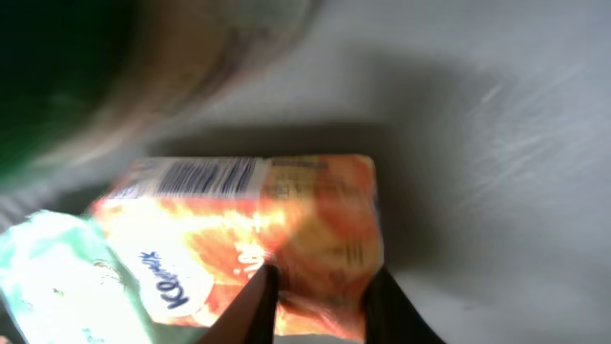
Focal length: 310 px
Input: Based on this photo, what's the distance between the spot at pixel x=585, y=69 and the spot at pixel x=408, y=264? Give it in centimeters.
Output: 6.7
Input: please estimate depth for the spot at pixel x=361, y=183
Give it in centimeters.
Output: 7.6
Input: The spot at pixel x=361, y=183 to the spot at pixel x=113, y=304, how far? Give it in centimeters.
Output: 9.4
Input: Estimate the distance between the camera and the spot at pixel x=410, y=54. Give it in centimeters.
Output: 7.3
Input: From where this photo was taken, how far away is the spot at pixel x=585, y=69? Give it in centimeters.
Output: 6.7
